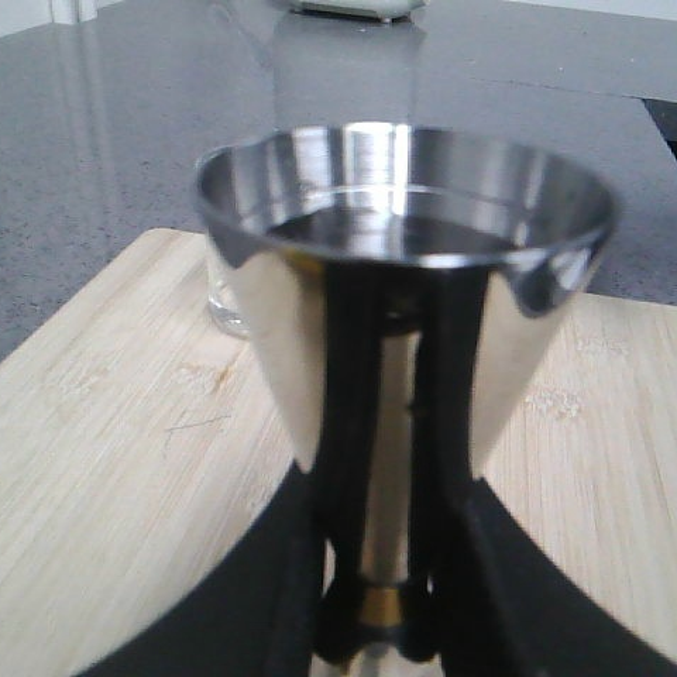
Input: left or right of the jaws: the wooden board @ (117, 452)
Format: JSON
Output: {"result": "left"}
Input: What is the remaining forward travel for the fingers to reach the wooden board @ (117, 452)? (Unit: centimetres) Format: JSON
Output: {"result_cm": 8.3}
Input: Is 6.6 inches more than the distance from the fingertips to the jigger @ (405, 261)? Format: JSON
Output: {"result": true}
